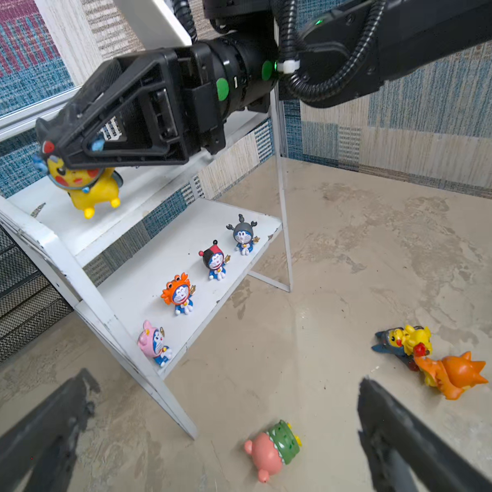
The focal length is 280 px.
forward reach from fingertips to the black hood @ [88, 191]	0.135 m
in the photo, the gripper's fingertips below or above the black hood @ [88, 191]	below
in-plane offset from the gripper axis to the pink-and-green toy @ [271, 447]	0.061 m to the right; 0.281 m down
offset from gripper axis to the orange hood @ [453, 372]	0.300 m to the right; 0.216 m down
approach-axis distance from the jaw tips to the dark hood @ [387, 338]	0.241 m
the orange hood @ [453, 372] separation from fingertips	0.411 m
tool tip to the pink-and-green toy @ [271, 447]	0.316 m
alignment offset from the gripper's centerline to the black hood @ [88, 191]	0.096 m to the left; 0.025 m up
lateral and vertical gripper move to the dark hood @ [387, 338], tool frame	0.250 m to the right; 0.223 m down
